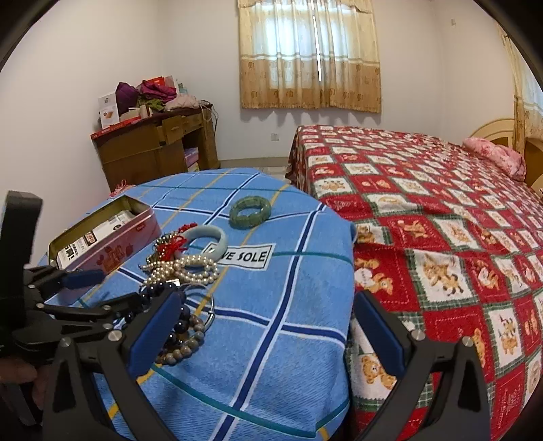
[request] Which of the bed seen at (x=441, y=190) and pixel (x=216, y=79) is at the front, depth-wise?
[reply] It looks like the bed seen at (x=441, y=190) is nearer.
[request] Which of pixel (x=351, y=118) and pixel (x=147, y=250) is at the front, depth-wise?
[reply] It looks like pixel (x=147, y=250) is nearer.
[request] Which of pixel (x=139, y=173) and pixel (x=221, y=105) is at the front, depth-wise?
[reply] It looks like pixel (x=139, y=173) is nearer.
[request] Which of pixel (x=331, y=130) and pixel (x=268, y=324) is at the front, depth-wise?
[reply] It looks like pixel (x=268, y=324) is nearer.
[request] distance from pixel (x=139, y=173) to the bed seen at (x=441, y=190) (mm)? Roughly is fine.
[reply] That's roughly 1555 millimeters.
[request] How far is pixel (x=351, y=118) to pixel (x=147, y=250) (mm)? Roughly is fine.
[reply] About 2317 millimeters.
